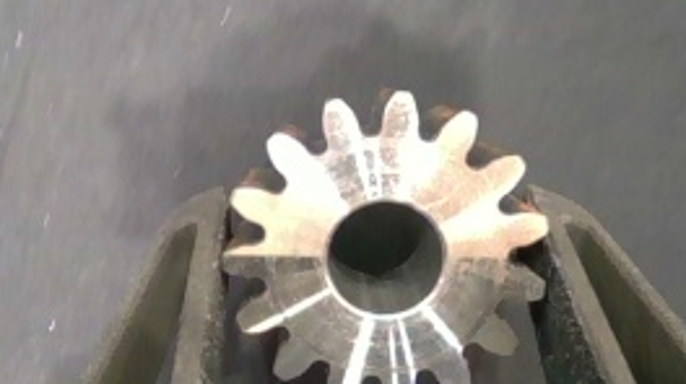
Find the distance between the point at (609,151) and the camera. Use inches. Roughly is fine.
6
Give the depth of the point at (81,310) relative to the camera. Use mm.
144
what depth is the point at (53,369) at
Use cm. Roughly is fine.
14
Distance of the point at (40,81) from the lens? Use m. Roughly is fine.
0.14
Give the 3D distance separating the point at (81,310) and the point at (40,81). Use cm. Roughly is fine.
4
